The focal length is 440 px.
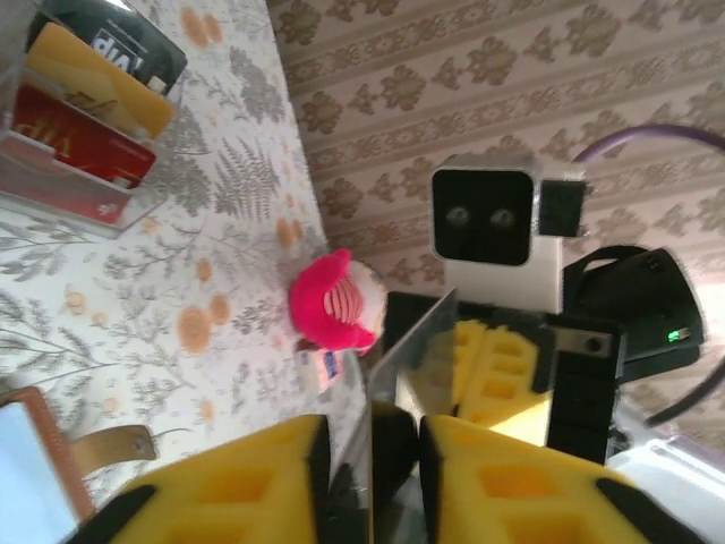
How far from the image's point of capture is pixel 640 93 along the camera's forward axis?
0.59 metres

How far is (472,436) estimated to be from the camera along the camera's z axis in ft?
0.25

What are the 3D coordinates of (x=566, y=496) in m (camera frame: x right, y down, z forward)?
(0.027, 0.030, 0.059)

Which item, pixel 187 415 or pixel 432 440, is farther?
pixel 187 415

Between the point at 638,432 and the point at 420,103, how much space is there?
0.53 meters

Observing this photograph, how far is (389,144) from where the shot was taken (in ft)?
2.28

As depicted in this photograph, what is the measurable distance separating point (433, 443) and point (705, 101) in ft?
2.33

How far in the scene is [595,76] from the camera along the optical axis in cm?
60.2

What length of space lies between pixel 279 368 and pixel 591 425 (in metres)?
0.36

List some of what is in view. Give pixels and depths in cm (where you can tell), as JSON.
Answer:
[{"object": "pink toy", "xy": [334, 299], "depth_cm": 52.9}, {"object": "clear box", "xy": [79, 113]}]

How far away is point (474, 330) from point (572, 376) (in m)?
0.05

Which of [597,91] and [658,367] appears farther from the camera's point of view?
[597,91]

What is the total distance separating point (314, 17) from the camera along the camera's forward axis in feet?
2.25

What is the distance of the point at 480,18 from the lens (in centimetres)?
62.4

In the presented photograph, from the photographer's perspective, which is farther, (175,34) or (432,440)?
(175,34)

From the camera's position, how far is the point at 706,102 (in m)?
0.57

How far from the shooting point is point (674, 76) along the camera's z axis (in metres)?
0.58

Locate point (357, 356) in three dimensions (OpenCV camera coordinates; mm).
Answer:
(-15, 138, 727)
